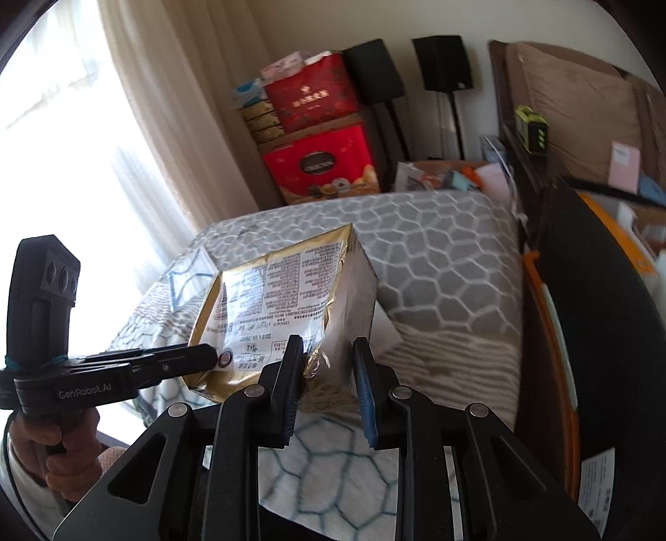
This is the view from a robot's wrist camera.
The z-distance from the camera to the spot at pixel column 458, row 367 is 156 mm.
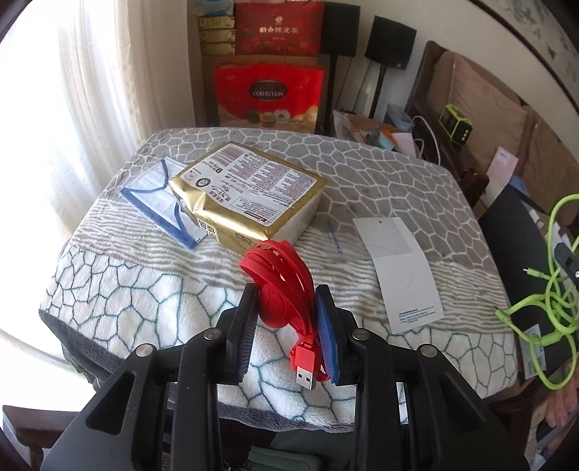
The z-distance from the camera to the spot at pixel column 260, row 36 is 519 mm.
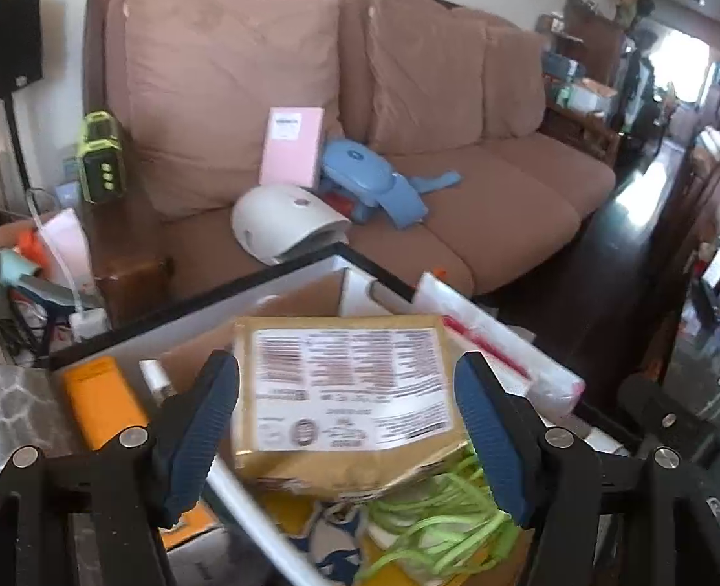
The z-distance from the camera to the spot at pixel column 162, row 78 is 637 mm.
